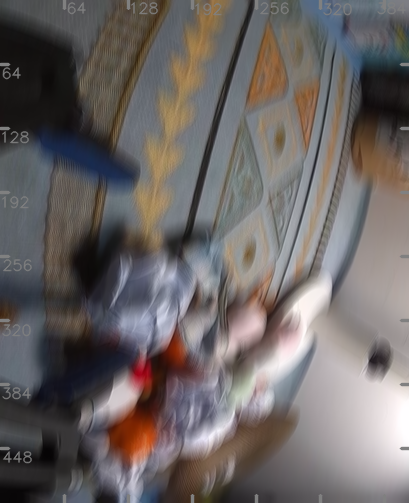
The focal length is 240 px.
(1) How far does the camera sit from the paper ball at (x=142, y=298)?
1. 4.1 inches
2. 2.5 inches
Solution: 1
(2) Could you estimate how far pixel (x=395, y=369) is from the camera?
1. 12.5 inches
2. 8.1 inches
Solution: 2
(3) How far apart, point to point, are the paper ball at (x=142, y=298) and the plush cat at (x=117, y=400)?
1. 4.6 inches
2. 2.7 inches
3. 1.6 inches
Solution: 2
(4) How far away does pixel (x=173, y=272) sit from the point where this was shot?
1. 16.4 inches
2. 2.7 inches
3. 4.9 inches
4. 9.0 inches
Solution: 3
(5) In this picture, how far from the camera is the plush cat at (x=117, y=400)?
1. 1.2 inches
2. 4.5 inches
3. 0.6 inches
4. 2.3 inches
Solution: 2
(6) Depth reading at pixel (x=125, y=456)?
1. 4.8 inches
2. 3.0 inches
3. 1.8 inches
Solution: 1
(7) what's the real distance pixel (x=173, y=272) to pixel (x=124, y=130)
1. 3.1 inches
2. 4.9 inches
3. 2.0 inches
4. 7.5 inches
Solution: 1
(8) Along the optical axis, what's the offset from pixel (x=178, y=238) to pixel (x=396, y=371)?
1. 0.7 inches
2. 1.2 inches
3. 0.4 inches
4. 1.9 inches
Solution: 4
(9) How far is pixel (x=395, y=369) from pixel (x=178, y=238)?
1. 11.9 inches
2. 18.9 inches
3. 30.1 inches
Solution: 1
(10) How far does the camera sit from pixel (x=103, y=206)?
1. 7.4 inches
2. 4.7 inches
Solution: 2
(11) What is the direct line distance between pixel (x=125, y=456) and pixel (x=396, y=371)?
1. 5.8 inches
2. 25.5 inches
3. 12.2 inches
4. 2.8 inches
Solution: 3
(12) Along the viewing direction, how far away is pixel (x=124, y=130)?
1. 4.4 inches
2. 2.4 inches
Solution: 1
